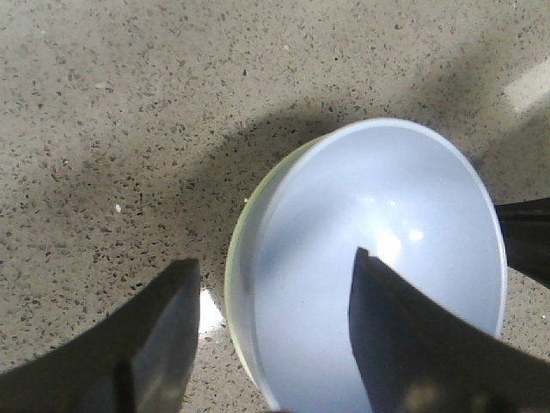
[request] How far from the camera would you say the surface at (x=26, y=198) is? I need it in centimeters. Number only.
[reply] 20.1
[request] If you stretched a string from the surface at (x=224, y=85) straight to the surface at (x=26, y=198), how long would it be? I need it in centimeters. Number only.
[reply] 11.2
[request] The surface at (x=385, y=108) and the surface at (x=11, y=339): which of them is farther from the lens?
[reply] surface at (x=385, y=108)
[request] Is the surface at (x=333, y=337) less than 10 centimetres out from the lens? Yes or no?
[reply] no
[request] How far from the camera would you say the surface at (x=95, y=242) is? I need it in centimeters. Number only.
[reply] 20.7
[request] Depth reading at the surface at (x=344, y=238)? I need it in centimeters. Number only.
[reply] 23.3
